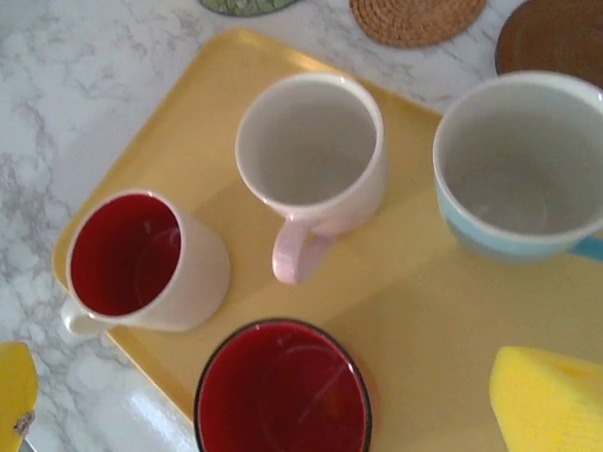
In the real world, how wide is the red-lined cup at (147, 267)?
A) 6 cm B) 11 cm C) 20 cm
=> B) 11 cm
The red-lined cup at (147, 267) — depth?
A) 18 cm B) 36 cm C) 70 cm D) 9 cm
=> B) 36 cm
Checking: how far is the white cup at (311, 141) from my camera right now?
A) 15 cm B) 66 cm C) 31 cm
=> C) 31 cm
